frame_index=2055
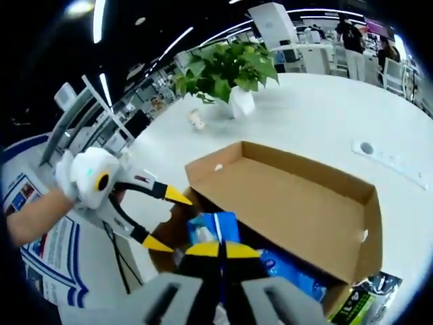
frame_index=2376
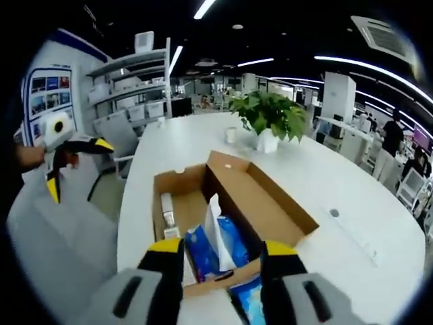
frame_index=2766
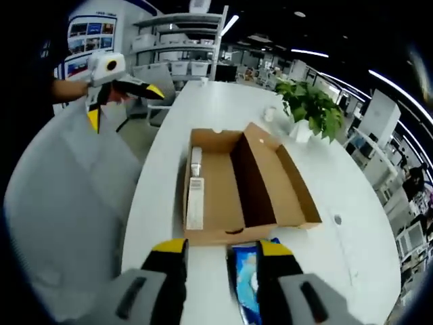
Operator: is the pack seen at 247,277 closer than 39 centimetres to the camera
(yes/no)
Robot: Yes.
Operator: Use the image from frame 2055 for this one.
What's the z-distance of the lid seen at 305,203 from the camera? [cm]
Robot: About 18.9 centimetres.
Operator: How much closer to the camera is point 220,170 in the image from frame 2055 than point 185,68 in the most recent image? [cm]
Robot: 142.5 centimetres.
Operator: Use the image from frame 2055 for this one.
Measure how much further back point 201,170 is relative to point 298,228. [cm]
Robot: About 12.6 centimetres.
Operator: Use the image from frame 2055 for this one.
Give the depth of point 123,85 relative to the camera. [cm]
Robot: About 399.7 centimetres.
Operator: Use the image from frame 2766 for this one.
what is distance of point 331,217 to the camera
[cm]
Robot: About 34.7 centimetres.
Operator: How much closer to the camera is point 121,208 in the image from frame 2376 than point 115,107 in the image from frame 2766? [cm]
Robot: 114.6 centimetres.
